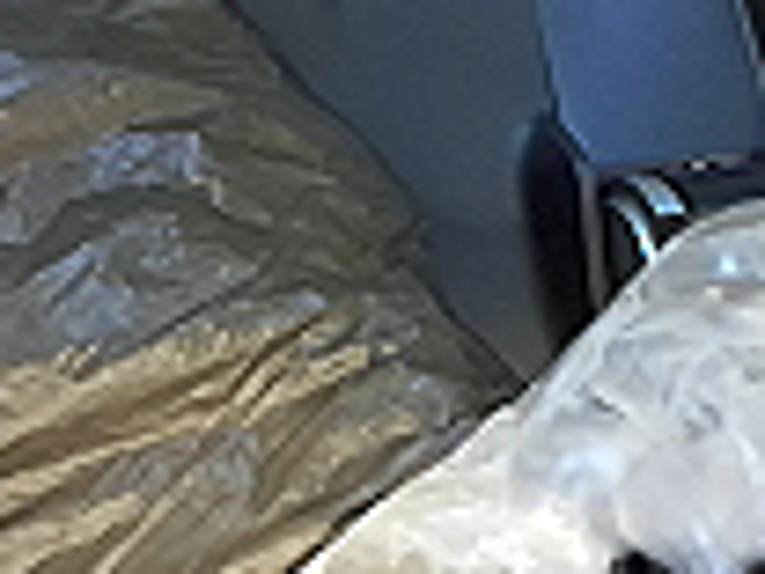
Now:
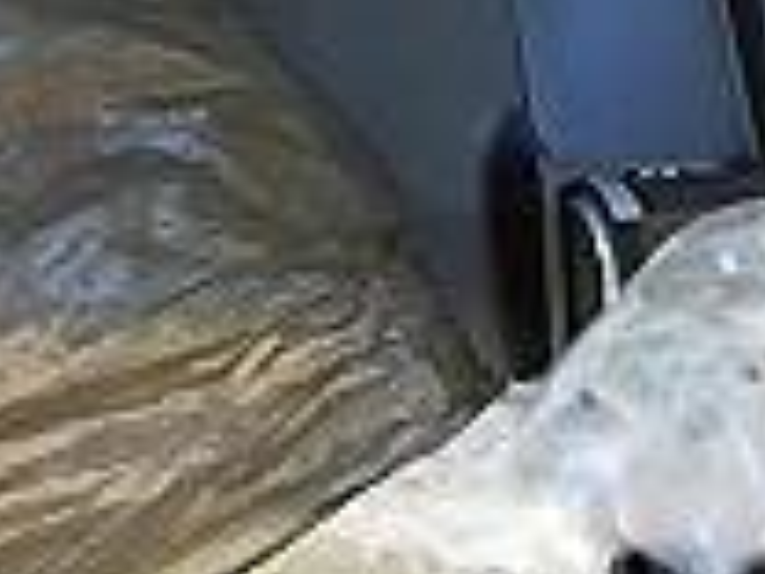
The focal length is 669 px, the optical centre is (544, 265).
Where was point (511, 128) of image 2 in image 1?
[546, 135]
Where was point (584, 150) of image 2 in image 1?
[614, 150]
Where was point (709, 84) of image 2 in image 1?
[732, 79]
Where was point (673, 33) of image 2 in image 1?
[693, 32]
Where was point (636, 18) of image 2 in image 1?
[657, 20]
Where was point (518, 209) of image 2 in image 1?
[558, 212]
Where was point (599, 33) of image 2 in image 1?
[622, 36]
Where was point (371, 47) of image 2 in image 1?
[409, 65]
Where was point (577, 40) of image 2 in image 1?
[601, 45]
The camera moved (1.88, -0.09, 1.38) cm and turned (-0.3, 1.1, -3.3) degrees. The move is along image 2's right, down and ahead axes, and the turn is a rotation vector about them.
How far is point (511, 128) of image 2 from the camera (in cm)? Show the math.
Same point in image 1: (546, 135)
Lens distortion: small
With the camera's turn undone = (546, 135) rotated by (0.3, -1.1, 3.3) degrees = (541, 131)
Disparity in x = 541 - 511 = 30 px
Pixels from centre = 541 - 544 = -3 px
Depth = (focal length · move right - pixels from centre · move ahead) / disparity = (669 · 1.88 - (-3) · 1.38) / 30 = (1257.72 - (-4.14)) / 30 = 1261.86 / 30 = 42.1 cm
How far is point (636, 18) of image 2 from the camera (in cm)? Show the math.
Same point in image 1: (657, 20)
Lens distortion: small
With the camera's turn undone = (657, 20) rotated by (0.3, -1.1, 3.3) degrees = (658, 23)
Disparity in x = 658 - 636 = 22 px
Pixels from centre = 658 - 544 = 114 px
Depth = (focal length · move right - pixels from centre · move ahead) / disparity = (669 · 1.88 - 114 · 1.38) / 22 = (1257.72 - 157.32) / 22 = 1100.4 / 22 = 50.0 cm
